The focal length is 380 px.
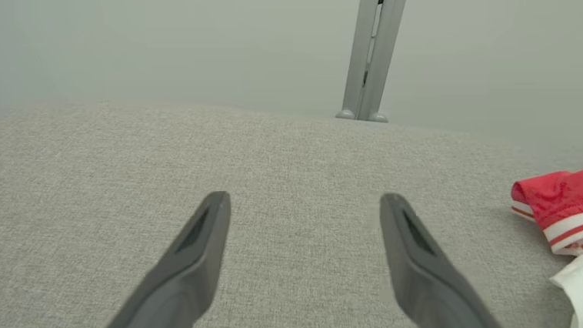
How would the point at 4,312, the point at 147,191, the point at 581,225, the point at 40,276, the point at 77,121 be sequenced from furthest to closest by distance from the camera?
1. the point at 77,121
2. the point at 147,191
3. the point at 581,225
4. the point at 40,276
5. the point at 4,312

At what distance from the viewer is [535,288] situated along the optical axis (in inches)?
9.02

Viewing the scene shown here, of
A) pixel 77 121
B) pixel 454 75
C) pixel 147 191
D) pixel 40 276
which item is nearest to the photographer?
pixel 40 276

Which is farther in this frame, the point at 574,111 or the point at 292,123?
the point at 574,111

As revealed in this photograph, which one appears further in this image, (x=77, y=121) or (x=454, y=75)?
(x=454, y=75)

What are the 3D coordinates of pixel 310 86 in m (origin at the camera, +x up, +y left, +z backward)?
(0.152, -0.037, -0.745)

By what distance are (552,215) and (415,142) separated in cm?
16.4

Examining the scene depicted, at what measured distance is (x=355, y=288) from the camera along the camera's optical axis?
0.719ft

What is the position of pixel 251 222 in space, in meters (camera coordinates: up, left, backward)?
(-0.040, 0.028, -0.259)

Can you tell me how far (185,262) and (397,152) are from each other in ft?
1.039

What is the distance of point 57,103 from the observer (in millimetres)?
418

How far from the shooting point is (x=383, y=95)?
75.2cm

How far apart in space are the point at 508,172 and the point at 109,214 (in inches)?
13.56

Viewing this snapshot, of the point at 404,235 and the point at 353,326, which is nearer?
the point at 404,235

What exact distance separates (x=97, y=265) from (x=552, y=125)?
87.7 centimetres

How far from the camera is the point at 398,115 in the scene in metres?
0.772

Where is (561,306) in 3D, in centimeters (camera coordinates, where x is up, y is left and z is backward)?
(-8.6, -16.5, -21.9)

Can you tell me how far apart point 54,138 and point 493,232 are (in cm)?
38.0

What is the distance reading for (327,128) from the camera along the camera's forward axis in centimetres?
40.8

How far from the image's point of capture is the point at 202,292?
0.080m

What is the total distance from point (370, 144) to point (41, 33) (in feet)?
2.179

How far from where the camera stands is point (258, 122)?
406 millimetres

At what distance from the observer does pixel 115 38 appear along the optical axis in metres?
0.699
